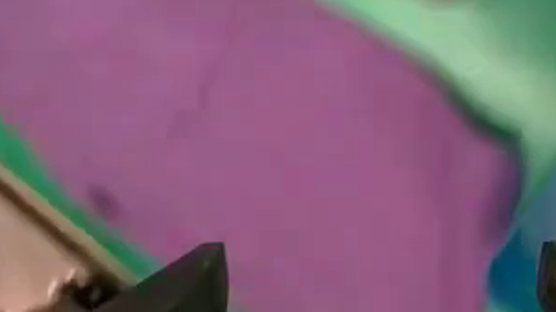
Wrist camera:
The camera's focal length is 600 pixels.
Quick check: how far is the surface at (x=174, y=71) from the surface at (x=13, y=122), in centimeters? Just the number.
16.7
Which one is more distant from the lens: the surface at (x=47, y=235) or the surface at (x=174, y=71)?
surface at (x=47, y=235)
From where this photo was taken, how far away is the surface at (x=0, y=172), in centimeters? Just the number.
53.8
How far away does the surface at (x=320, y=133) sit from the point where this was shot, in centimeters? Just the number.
38.1
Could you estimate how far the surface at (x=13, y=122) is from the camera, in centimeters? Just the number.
50.4
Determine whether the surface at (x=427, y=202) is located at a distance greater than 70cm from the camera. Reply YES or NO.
NO
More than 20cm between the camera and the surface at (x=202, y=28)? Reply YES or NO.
YES
